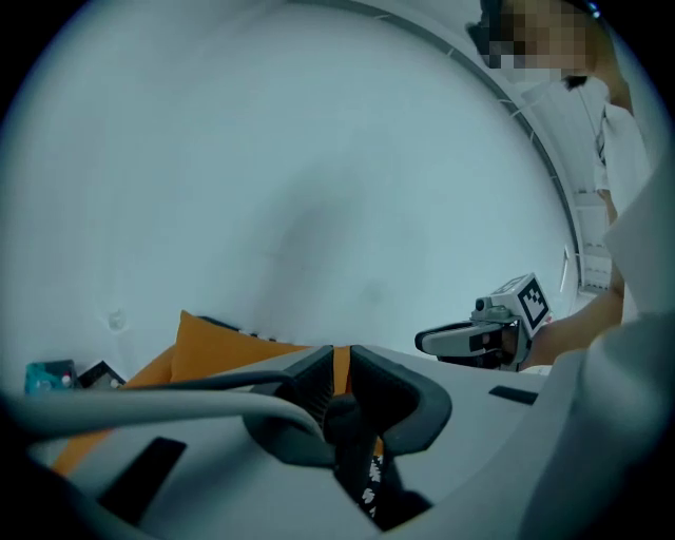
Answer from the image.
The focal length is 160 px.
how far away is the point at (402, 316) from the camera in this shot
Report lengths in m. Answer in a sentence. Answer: In this image, the depth of the point at (402, 316) is roughly 0.588 m.
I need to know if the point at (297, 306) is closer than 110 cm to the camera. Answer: yes
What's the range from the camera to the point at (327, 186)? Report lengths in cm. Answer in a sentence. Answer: The depth of the point at (327, 186) is 49.1 cm.
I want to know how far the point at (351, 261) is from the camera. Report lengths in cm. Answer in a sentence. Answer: The range from the camera to the point at (351, 261) is 52.9 cm.
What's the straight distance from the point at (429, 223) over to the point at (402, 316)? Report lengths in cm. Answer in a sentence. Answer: The distance separating the point at (429, 223) and the point at (402, 316) is roughly 39.5 cm.
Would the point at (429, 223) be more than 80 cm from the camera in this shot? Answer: no
